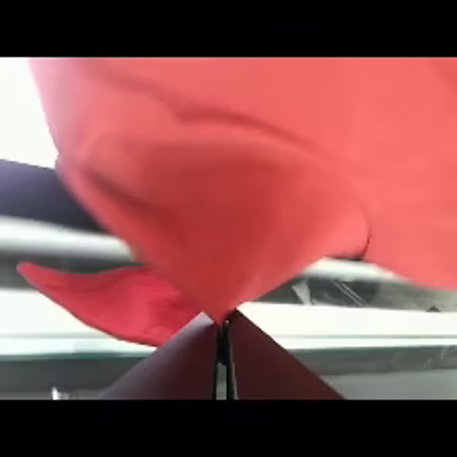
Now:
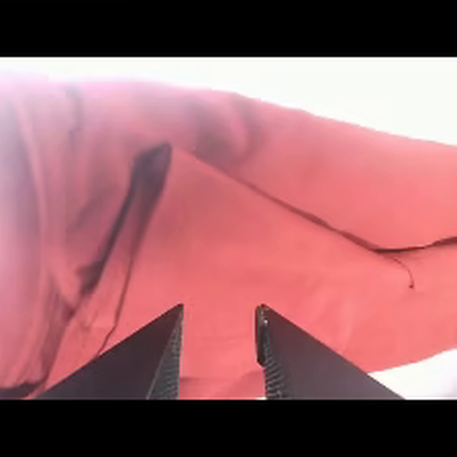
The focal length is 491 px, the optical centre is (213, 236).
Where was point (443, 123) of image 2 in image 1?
out of view
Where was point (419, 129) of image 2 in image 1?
out of view
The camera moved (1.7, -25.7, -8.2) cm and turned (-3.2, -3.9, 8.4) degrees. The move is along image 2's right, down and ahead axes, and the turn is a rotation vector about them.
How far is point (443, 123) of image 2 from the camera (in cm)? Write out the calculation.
Match in image 1: out of view, so can't triangulate
Depth ≈ 31.3 cm
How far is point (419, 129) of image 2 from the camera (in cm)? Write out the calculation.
Match in image 1: out of view, so can't triangulate
Depth ≈ 30.6 cm
